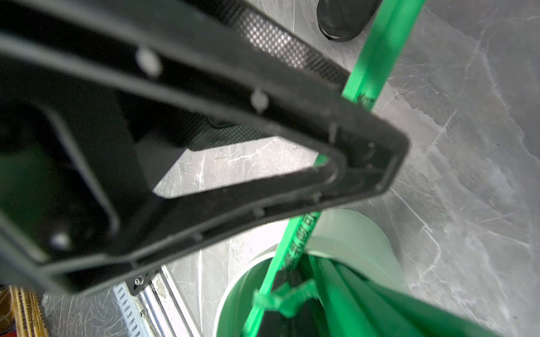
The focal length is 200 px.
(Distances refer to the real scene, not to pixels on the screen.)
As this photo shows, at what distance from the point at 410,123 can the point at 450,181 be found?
0.066 m

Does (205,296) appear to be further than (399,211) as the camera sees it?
Yes

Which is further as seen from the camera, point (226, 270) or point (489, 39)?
point (226, 270)

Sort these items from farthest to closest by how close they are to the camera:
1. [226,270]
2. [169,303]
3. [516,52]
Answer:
[169,303]
[226,270]
[516,52]

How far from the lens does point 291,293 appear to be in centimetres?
7.8

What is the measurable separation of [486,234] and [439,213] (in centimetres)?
3.9

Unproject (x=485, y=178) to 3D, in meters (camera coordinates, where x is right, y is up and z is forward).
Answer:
(0.204, -0.009, 0.182)

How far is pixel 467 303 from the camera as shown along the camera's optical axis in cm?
18.2

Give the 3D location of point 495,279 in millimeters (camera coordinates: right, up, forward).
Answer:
(205, -95, 175)

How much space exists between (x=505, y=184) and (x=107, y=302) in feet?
1.961

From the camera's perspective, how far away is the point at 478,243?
18.1 cm

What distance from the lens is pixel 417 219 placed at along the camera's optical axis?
20.3cm

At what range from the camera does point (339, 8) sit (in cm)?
21.6

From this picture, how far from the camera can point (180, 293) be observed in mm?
331

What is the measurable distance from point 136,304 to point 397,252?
41.5cm

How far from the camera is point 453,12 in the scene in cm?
19.9

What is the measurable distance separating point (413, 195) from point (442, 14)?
0.596 feet

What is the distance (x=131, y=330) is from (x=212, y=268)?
0.654 feet

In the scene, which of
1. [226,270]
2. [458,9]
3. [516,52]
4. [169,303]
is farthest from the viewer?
[169,303]

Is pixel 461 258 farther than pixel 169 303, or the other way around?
pixel 169 303

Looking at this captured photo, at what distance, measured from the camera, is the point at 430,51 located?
0.206 m

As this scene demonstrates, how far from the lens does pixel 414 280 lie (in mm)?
201

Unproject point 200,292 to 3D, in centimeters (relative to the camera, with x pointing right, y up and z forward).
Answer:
(-10.2, -17.2, 31.5)
